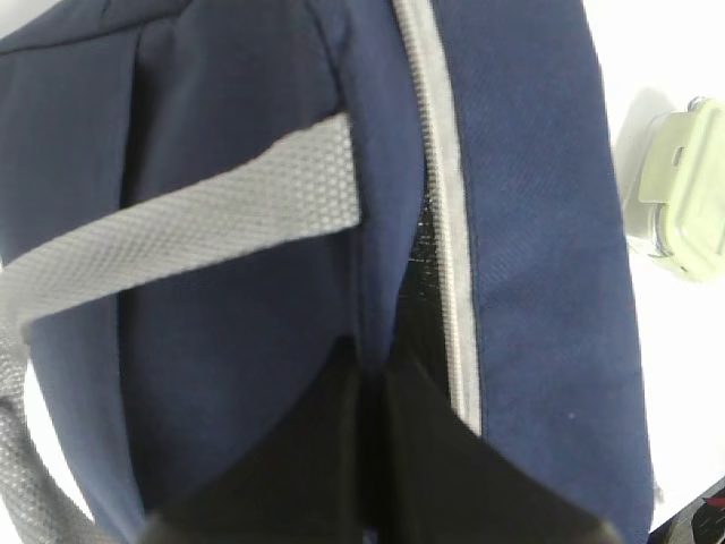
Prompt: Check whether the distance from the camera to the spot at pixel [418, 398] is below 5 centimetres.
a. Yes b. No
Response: b

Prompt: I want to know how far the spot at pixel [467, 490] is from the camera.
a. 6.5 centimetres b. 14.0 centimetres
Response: a

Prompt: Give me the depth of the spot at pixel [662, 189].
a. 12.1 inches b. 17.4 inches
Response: b

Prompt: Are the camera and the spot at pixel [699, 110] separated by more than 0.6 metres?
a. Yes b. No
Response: b

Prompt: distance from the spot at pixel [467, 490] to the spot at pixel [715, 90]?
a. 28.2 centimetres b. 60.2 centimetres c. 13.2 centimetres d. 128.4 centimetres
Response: b

